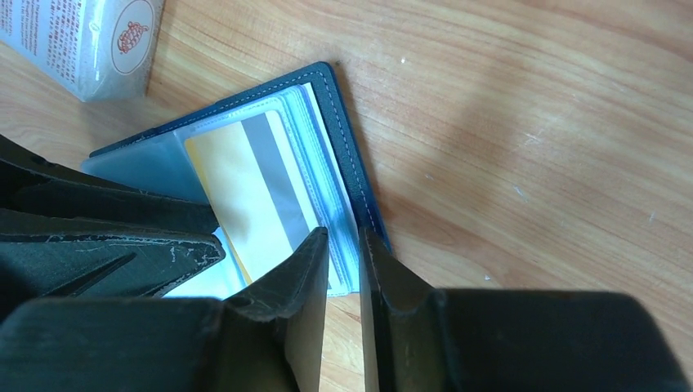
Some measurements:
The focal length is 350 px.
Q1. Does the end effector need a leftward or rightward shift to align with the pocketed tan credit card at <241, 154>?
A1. Left.

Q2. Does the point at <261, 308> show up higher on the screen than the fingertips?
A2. No.

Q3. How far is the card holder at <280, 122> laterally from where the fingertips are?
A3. Left: 2.0 cm.

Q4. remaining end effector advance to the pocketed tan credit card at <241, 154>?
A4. ~3.1 cm.

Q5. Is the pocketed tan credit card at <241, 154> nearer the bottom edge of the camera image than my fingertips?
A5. No.

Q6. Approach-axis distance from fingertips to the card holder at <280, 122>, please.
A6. ~3.3 cm.

